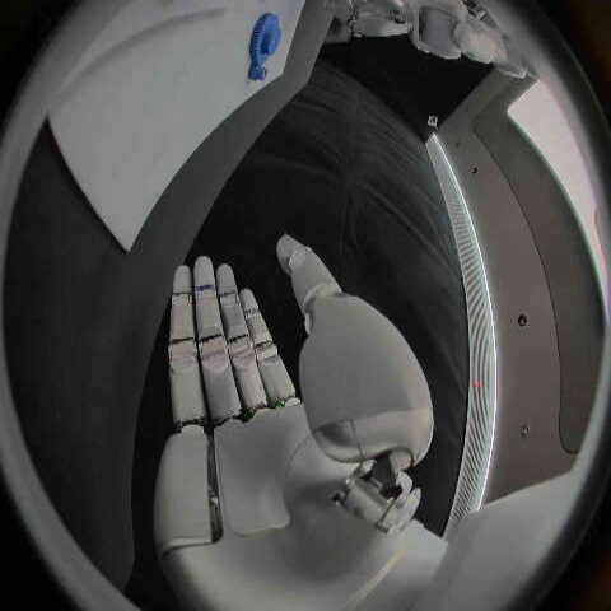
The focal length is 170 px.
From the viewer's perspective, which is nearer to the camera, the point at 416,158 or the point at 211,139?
the point at 211,139

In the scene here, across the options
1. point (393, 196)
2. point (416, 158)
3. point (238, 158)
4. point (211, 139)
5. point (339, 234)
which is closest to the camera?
point (211, 139)

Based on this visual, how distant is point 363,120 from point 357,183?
3.150 feet

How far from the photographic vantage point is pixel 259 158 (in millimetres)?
700

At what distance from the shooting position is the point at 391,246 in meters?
0.897

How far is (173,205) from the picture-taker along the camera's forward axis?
146 mm

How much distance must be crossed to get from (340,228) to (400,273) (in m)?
0.421

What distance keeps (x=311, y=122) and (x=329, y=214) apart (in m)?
0.669

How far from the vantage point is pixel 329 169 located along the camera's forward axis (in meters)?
0.848

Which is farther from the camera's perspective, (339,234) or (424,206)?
(424,206)

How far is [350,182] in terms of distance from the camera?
2.917ft

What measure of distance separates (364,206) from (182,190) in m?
0.957

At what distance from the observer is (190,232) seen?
211mm

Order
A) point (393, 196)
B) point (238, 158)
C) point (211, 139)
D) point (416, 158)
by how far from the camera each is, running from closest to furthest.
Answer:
point (211, 139) → point (238, 158) → point (393, 196) → point (416, 158)

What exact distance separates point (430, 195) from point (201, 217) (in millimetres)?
2164

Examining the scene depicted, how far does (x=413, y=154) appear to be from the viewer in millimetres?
1538

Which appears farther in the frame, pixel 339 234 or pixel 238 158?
pixel 339 234

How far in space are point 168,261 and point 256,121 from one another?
0.894 feet

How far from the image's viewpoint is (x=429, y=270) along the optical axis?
102.8cm

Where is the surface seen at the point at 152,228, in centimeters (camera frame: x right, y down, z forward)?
(-14.5, -6.1, 12.4)

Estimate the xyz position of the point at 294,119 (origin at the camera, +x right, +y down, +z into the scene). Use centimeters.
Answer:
(-3.5, -97.9, 86.9)

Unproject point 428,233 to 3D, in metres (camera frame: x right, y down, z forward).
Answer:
(1.068, -0.483, 1.147)

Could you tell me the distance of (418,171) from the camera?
4.723 ft
